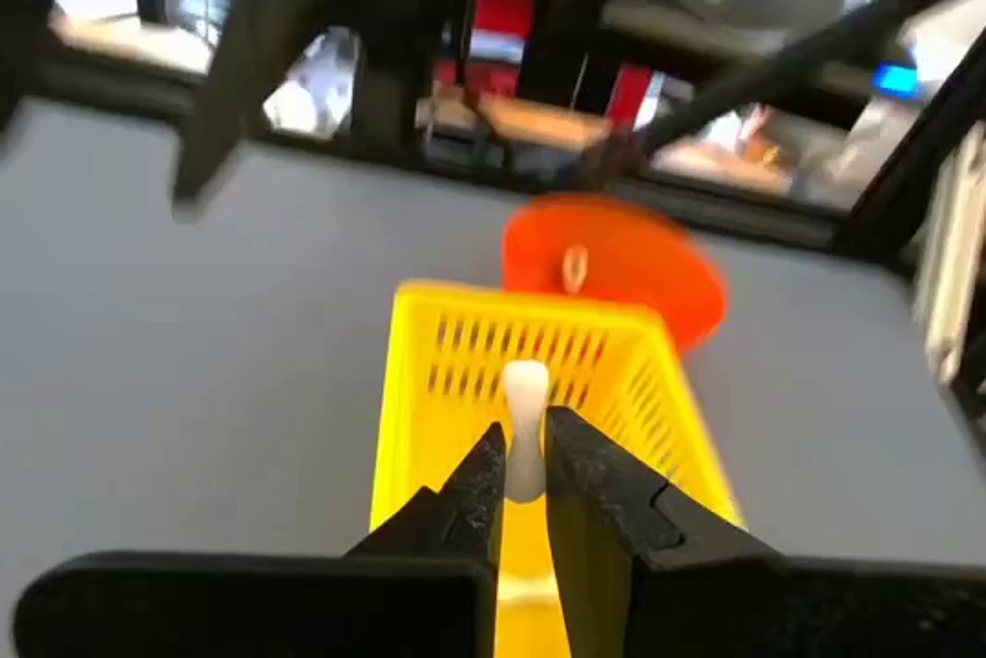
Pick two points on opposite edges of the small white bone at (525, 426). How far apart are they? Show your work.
Real size ≈ 2.3 cm
Edge pixels: (525, 360), (525, 501)
Size in the image = 501 - 360 = 141 px
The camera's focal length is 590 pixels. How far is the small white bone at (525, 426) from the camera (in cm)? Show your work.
Distance from the camera = focal length · real size / size in the image = 590 · 2.3 / 141 = 9.6 cm
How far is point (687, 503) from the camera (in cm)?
6.9
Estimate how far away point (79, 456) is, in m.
0.224
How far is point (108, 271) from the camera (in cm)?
29.9
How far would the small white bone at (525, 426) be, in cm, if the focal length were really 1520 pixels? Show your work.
Distance from the camera = focal length · real size / size in the image = 1520 · 2.3 / 141 = 24.8 cm
